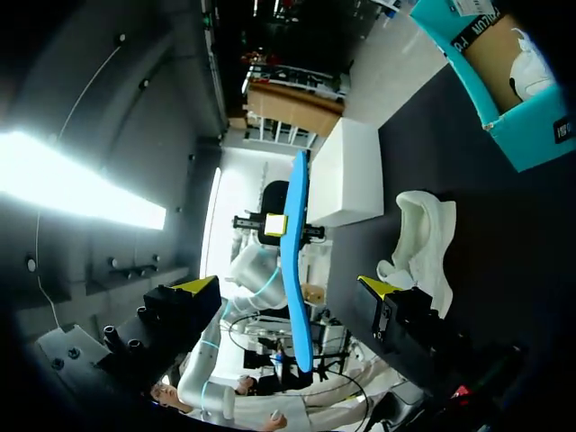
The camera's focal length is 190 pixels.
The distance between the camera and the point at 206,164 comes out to 4.86 m.
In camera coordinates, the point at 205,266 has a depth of 4.59 m.
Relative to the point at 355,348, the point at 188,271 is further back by 3.00 m.
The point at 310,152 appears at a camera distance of 5.07 m.
